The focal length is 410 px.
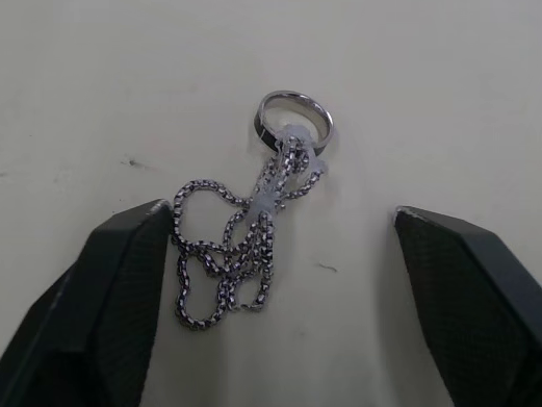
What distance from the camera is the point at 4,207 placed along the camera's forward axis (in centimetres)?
9.9

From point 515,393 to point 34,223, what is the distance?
10.3cm

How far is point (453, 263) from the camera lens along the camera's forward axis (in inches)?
3.12

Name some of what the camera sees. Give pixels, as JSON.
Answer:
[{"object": "silver chain", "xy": [244, 237]}]

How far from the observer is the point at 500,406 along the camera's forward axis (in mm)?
66

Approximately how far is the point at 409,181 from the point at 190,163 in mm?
60

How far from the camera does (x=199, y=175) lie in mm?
109

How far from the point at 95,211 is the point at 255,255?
4.2 centimetres

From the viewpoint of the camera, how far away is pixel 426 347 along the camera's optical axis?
9.2 centimetres

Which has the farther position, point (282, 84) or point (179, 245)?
point (282, 84)

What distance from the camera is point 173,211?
0.100m

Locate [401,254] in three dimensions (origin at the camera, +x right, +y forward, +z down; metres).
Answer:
(0.032, 0.103, 0.013)

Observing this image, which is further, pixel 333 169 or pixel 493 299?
pixel 333 169

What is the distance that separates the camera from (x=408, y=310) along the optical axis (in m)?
0.096

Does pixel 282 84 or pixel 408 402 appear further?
pixel 282 84

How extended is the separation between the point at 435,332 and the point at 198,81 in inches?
3.65

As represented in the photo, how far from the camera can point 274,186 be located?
0.103 metres

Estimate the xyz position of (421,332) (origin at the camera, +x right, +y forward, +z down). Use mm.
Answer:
(34, 95, 29)
